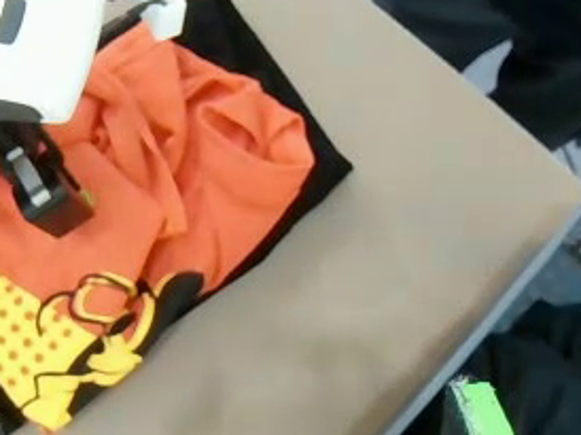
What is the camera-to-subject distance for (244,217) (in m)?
0.49

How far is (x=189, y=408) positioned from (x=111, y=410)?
0.06 metres

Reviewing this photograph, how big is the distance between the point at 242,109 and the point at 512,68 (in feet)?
1.66

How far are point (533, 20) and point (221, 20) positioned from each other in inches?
12.95

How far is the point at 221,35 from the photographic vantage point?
21.67 inches

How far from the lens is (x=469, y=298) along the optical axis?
0.55 metres

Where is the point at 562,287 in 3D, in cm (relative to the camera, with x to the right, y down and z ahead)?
(20.2, 5.1, 54.7)

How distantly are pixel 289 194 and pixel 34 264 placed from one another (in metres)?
0.17

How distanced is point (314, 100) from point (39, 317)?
261mm

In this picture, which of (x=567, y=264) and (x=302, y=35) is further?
(x=302, y=35)

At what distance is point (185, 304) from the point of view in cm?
48.9

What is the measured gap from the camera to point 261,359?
532 millimetres

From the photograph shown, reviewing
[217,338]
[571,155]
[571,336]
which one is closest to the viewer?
[571,336]

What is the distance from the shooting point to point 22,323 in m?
0.45

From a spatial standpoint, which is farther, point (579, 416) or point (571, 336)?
point (571, 336)

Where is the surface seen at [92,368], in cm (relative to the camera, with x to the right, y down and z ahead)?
(-12.4, 9.5, 46.8)

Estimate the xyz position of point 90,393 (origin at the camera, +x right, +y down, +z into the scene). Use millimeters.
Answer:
(-133, 117, 493)

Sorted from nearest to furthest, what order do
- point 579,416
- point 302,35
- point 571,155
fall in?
1. point 579,416
2. point 302,35
3. point 571,155

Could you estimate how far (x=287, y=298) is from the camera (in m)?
0.54

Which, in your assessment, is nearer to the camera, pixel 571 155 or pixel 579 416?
pixel 579 416

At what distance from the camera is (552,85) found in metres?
0.82

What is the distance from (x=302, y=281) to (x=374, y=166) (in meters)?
0.10

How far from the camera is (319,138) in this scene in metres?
0.55
